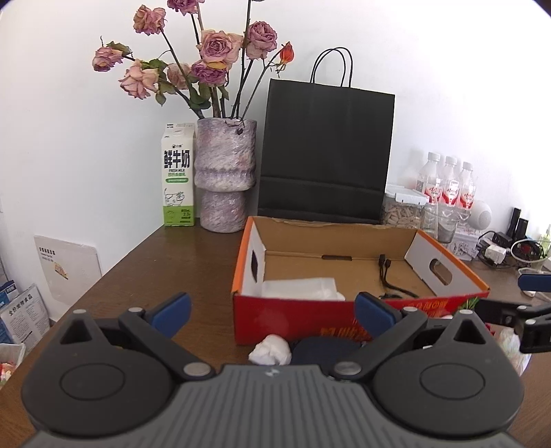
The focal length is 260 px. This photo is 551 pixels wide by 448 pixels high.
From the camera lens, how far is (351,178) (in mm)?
485

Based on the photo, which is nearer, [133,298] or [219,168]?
[133,298]

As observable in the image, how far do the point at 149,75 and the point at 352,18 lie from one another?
490mm

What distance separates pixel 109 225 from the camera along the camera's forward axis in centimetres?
69.6

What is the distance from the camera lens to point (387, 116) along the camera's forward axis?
0.428 m

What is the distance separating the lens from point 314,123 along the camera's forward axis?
1.514ft

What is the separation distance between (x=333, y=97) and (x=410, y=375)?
497 mm

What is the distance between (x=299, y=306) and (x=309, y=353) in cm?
4.6

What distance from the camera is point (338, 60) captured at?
1.623 ft

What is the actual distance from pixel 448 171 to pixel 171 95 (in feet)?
2.399

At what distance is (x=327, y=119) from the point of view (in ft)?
1.496

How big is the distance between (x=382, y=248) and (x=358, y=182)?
139 mm

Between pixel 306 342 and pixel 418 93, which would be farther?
pixel 418 93

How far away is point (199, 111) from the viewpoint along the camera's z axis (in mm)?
463

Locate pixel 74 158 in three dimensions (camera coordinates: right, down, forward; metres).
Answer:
(-0.644, -0.237, 0.626)

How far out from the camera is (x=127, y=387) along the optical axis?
4.6 centimetres

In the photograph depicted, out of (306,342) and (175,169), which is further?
(175,169)

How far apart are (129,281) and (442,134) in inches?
29.89

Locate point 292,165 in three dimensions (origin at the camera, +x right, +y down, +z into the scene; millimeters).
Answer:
(38, -128, 490)

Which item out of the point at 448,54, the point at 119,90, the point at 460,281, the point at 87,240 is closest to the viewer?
the point at 460,281

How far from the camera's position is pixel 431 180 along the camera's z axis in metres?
0.527

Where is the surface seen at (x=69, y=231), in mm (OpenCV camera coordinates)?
(-744, 1, 723)

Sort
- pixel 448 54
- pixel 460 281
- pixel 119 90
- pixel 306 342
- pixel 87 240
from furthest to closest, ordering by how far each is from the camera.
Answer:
1. pixel 87 240
2. pixel 119 90
3. pixel 448 54
4. pixel 460 281
5. pixel 306 342
